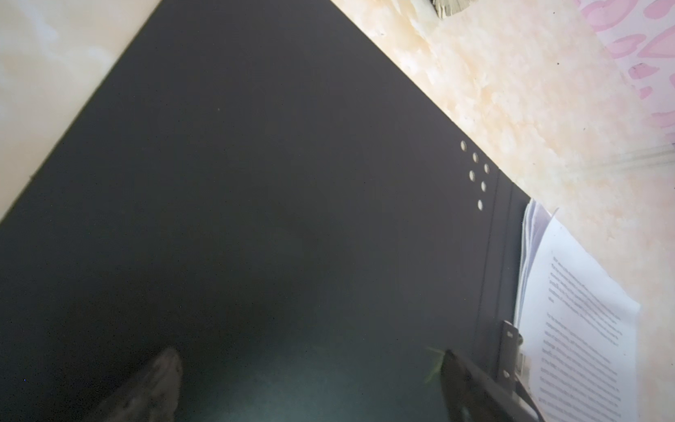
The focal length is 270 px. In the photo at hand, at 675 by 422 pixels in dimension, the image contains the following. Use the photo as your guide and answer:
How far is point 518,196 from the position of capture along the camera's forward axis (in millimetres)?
244

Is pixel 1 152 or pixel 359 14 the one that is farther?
pixel 359 14

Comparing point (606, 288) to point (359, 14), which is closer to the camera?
point (359, 14)

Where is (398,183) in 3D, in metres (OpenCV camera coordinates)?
(0.035, -0.015, 0.167)

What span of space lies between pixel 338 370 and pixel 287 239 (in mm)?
63

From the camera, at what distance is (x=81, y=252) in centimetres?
8.1

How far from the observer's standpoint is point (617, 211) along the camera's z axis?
0.37m

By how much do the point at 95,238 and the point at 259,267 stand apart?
0.06 m

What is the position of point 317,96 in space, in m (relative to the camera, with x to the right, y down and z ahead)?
(-0.011, -0.056, 0.141)

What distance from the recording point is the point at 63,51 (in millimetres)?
85

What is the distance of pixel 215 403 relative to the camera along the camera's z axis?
0.10m

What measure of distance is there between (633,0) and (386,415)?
59.3 cm

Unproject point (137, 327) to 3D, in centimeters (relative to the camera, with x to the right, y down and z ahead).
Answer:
(-6.9, 3.8, 8.8)

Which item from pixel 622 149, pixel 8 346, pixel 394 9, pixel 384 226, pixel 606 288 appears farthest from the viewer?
pixel 622 149

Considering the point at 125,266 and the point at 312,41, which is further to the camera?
the point at 312,41

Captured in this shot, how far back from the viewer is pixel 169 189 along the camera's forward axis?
9.8cm

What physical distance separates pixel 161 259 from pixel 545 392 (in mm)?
285

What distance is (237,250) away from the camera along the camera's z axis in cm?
11.0

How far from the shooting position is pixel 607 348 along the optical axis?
0.31m

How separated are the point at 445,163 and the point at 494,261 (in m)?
0.08

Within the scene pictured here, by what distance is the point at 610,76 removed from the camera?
43.0 centimetres

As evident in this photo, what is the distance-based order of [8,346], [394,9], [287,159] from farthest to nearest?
1. [394,9]
2. [287,159]
3. [8,346]

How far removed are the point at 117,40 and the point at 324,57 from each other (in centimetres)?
9.3
